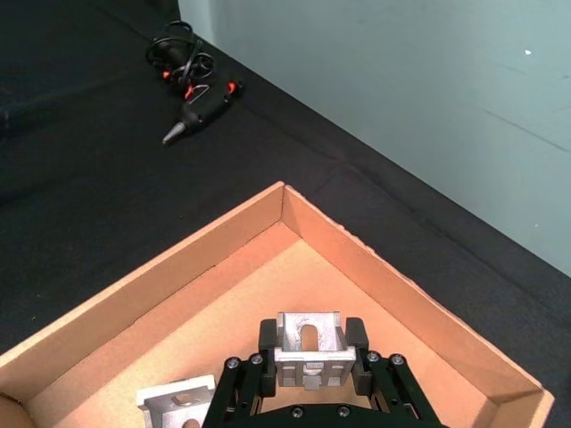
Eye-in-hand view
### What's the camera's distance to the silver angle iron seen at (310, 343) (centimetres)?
Looks like 22.1 cm.

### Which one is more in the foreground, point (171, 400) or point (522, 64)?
Point (171, 400) is closest.

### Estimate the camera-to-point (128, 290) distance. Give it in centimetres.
Roughly 20.0 cm from the viewpoint.

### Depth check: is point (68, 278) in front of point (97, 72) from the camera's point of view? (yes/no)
Yes

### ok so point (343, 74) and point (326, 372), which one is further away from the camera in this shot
Point (343, 74) lies farther out.

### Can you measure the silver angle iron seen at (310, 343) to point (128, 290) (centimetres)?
Just about 11.4 cm.

